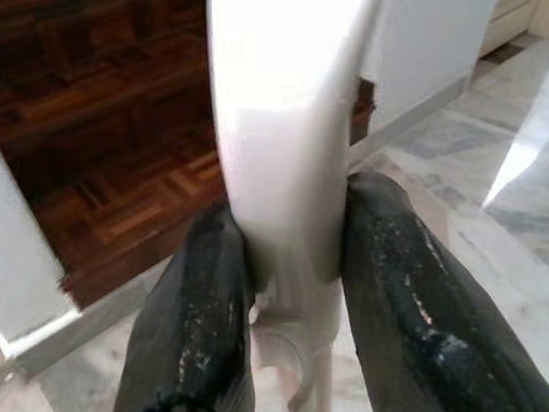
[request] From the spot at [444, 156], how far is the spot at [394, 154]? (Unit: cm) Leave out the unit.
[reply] 13.9
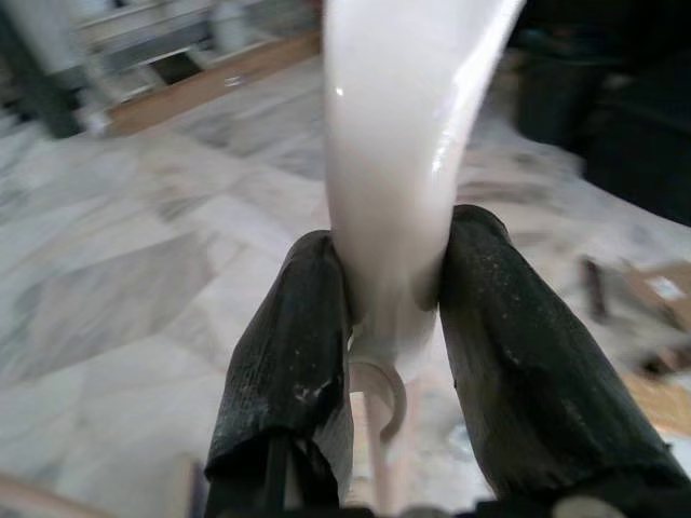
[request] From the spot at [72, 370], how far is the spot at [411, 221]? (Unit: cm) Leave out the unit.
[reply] 102.1
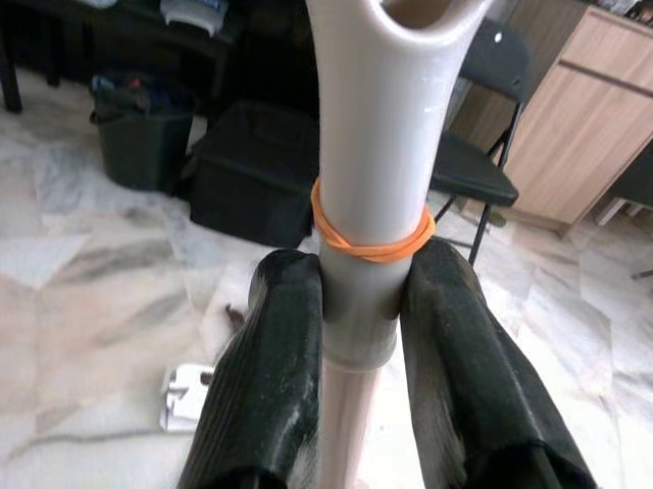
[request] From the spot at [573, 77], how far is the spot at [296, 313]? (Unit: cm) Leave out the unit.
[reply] 168.5
